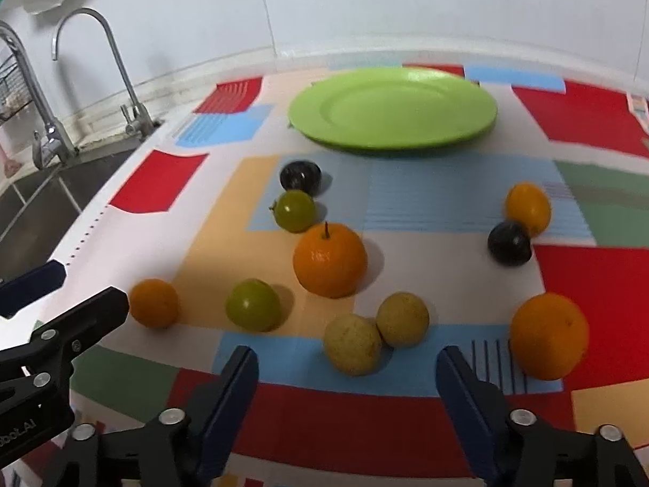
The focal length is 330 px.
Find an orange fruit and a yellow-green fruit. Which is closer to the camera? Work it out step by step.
Orange fruit: at (548, 332), depth ≈ 11.8 cm
Yellow-green fruit: at (402, 319), depth ≈ 14.5 cm
Depths: 11.8 < 14.5
Answer: orange fruit
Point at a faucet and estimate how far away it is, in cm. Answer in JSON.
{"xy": [141, 126], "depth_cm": 41.9}
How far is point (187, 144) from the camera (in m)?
0.339
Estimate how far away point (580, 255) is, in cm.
17.9
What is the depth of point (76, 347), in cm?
9.6
